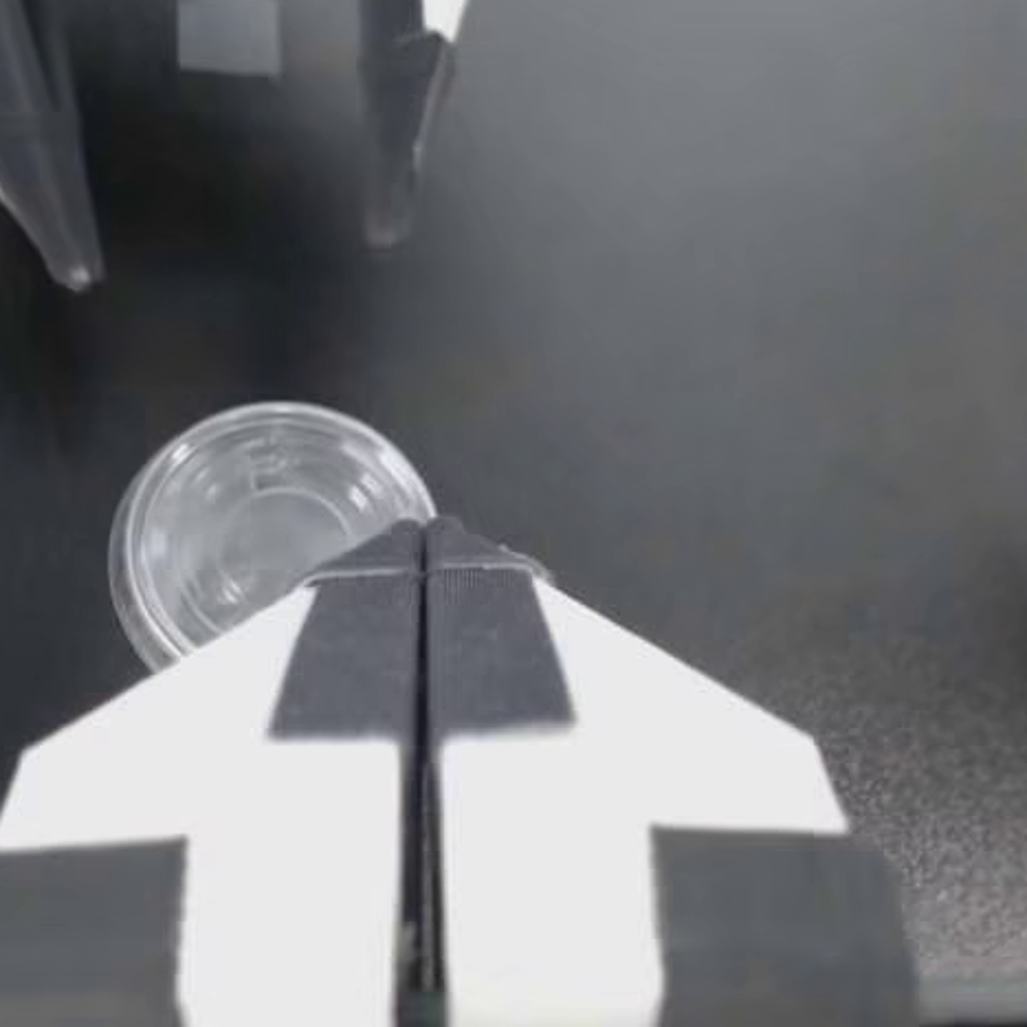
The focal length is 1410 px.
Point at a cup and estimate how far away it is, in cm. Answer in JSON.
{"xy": [267, 528], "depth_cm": 21.1}
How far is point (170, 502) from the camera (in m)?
0.209
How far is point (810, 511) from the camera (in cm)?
23.7
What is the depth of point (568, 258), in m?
0.246
